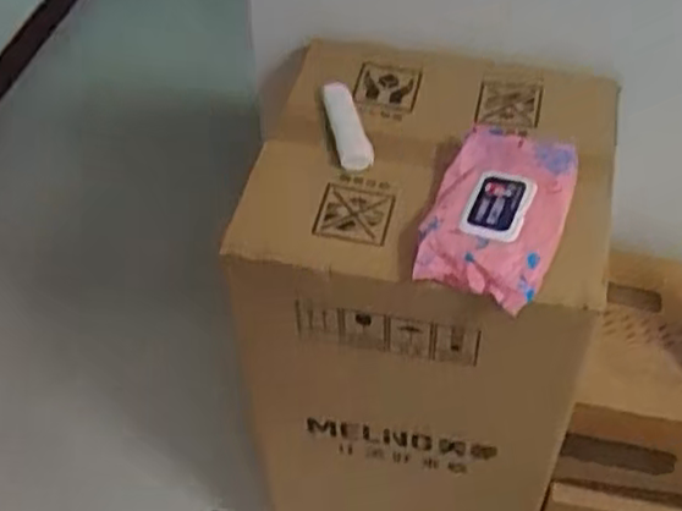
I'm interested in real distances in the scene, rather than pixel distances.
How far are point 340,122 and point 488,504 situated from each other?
662 millimetres

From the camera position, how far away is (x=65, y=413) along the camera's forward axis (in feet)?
5.365

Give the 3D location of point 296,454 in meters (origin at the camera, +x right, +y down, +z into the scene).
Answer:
(-0.075, 0.338, 1.461)

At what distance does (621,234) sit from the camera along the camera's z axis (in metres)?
1.299

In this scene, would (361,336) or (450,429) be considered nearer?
(361,336)

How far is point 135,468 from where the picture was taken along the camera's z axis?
157.1 cm

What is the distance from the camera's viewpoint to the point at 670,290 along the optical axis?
120.9 cm

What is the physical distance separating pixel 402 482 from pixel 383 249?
22.40 inches

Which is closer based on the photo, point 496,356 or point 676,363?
point 496,356

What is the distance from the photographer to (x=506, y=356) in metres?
0.921

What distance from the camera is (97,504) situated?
1549mm

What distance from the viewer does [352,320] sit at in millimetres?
936

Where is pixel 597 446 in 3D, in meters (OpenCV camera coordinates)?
(0.349, 0.261, 1.136)

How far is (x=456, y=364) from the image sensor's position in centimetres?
95.1

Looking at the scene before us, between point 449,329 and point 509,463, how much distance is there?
1.206 feet

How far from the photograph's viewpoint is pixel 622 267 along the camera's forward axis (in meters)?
1.247

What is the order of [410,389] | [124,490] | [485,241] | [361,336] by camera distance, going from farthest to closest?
[124,490] → [410,389] → [361,336] → [485,241]

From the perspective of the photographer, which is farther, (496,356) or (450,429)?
(450,429)

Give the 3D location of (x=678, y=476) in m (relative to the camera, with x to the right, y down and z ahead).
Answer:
(0.468, 0.305, 1.140)

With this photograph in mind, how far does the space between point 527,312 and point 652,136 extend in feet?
1.532

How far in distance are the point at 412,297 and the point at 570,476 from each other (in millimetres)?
504

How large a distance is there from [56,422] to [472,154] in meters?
1.059

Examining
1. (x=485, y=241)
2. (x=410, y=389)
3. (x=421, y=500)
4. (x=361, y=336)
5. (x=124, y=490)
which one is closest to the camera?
(x=485, y=241)
